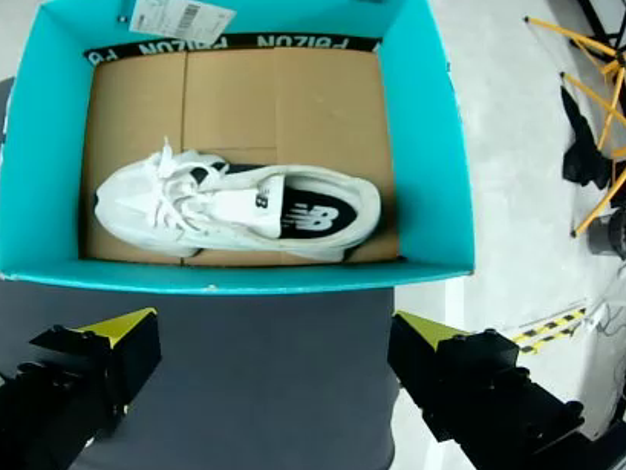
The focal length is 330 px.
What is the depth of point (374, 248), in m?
0.360
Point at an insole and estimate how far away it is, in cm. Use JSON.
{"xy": [309, 215], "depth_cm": 32.1}
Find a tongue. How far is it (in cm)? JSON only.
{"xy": [254, 207], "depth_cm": 26.3}
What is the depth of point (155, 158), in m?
0.294
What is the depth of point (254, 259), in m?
0.358
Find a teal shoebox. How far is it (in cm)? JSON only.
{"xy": [282, 5], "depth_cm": 30.3}
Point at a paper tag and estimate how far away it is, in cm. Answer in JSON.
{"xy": [167, 16], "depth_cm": 30.5}
